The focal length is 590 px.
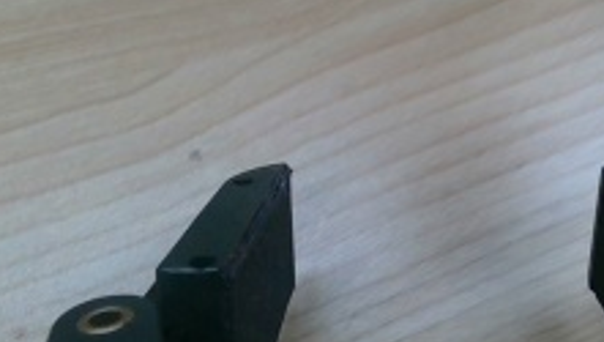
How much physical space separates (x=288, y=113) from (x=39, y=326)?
2.57 inches

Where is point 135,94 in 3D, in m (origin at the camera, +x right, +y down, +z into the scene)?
(-0.037, -0.018, 0.143)

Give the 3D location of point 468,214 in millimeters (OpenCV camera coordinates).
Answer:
(35, 9, 121)

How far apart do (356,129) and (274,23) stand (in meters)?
0.038

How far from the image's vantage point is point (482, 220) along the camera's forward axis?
120 mm

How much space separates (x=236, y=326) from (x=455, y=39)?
0.100 m

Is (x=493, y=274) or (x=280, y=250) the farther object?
(x=493, y=274)

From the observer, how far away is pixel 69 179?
133 millimetres

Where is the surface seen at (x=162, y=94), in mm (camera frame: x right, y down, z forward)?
(-31, -18, 142)

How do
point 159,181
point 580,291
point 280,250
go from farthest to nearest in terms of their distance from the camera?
1. point 159,181
2. point 580,291
3. point 280,250

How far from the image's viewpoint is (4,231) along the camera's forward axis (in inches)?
5.03

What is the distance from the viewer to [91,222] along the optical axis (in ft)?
0.417

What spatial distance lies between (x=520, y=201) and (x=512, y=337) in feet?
0.097

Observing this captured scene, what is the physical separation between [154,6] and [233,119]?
42 mm

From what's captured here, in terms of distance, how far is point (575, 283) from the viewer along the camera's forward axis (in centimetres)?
11.1

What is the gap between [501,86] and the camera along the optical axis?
137 mm

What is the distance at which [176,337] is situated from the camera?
0.072m

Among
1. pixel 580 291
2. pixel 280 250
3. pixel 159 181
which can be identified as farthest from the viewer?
pixel 159 181

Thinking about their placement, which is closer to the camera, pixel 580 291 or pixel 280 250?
pixel 280 250

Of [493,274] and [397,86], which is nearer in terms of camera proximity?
[493,274]

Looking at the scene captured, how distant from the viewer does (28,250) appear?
12.5cm

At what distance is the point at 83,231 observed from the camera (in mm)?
126

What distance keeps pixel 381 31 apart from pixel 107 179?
0.073m
